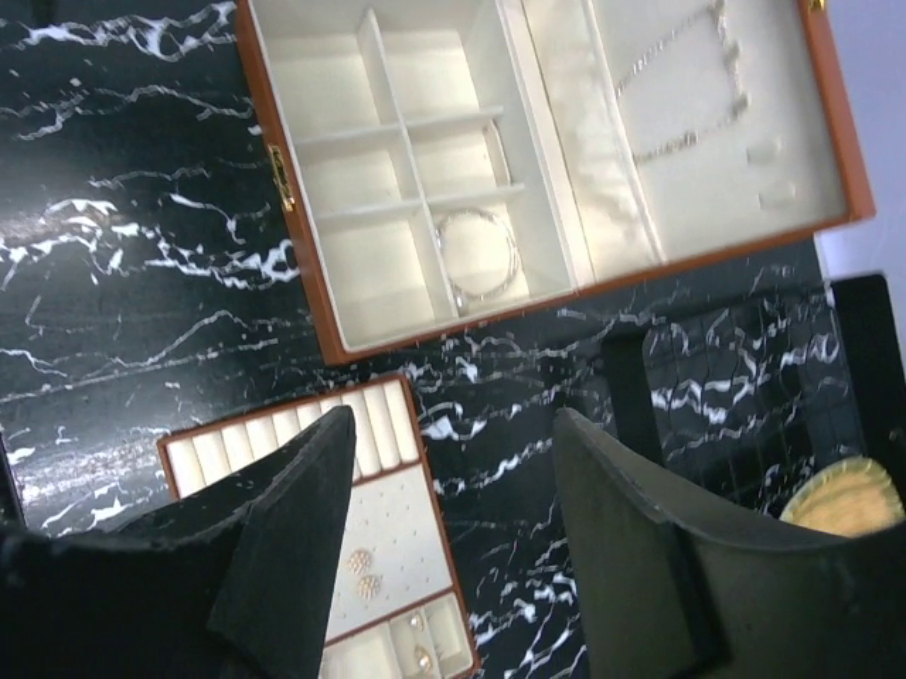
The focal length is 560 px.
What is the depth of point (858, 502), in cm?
51.1
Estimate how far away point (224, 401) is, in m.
0.355
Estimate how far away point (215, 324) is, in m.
0.355
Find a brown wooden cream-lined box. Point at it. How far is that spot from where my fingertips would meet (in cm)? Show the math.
Where the fingertips would meet: at (451, 417), depth: about 14.9 cm
Brown wooden cream-lined box: at (586, 147), depth: about 37.2 cm
Forward = object depth - fingertip depth = 37.2 - 14.9 = 22.3 cm
Right of the fingertips: about 8.8 cm
Down from the fingertips: about -15.3 cm
Total distance = sqrt(forward^2 + right^2 + down^2) = sqrt(22.3^2 + 8.8^2 + (-15.3)^2) = 28.4 cm
